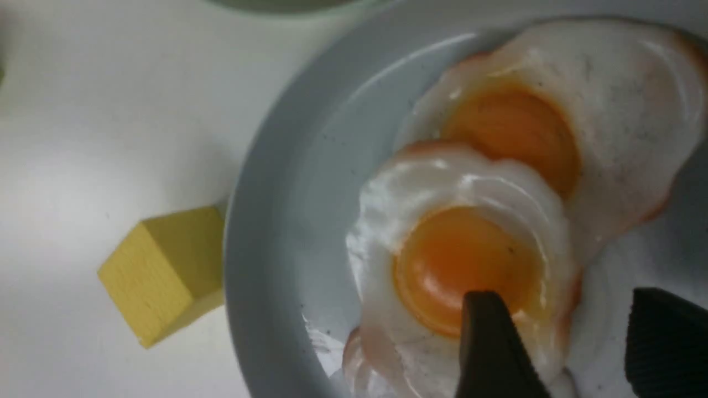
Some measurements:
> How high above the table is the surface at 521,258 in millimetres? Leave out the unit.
22
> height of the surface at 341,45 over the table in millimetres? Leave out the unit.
19
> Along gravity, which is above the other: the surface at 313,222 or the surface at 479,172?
surface at 479,172
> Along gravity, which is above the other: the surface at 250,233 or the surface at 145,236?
surface at 145,236
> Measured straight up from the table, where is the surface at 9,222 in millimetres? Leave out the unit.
0
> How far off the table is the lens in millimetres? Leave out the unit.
156
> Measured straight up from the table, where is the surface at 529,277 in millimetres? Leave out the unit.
22
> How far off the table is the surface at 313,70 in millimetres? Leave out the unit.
19
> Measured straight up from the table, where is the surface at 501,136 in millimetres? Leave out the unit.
16
